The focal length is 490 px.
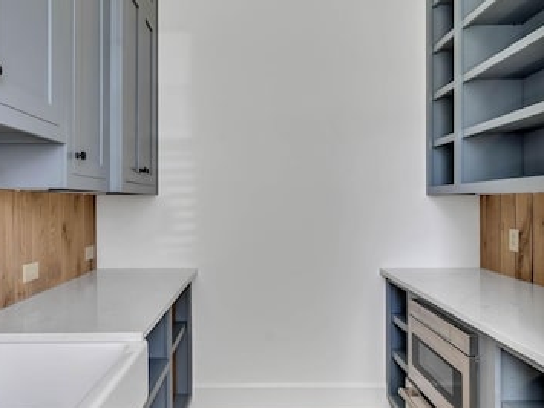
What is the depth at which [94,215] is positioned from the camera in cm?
274

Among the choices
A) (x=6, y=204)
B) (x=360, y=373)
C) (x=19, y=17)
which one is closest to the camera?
(x=19, y=17)

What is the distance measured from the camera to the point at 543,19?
2.12m

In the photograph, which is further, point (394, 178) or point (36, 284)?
point (394, 178)

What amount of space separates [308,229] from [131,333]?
5.16ft

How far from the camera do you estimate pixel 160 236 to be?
109 inches

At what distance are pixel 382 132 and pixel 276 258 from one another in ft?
3.07

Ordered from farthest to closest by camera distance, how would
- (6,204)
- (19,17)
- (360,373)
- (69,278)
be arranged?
(360,373)
(69,278)
(6,204)
(19,17)

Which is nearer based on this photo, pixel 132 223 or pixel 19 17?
pixel 19 17

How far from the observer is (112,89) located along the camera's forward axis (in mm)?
1939

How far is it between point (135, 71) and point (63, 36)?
75 cm

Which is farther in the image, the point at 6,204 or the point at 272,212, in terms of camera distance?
the point at 272,212

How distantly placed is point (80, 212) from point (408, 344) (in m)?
1.80

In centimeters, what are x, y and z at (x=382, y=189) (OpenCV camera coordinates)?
(62, -8, 280)

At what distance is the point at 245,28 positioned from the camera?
9.05 feet

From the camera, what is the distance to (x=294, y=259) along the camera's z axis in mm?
2782

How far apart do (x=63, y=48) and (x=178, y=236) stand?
56.7 inches

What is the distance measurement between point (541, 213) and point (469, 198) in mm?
629

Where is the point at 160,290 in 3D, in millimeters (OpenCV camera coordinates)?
(-486, 374, 2087)

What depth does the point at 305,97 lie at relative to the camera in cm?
277

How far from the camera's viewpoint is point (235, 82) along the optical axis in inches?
108

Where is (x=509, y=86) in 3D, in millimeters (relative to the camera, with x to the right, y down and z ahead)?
(1127, -558, 2364)

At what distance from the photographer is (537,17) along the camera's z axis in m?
2.20
